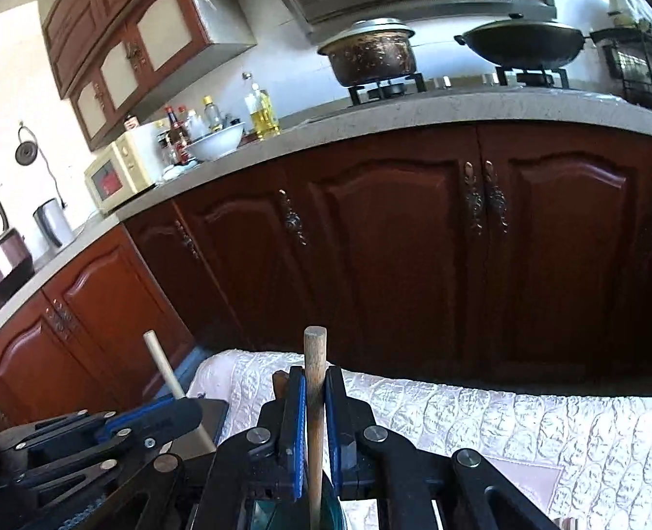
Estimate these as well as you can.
closest between the brown wooden chopstick at 315,359 and pixel 483,298 ... brown wooden chopstick at 315,359
pixel 451,346–pixel 482,170 distance (centimetres) ... 45.4
sensor-to-pixel 227,445 distance (centimetres) ... 6.7
depth diff pixel 451,346 - pixel 482,170 (centimetres) ... 24.6
spatial distance pixel 440,409 to the brown wooden chopstick at 315,359 (centimetres) ... 18.7
closer to viewer pixel 440,409 vs pixel 362,334 ... pixel 440,409
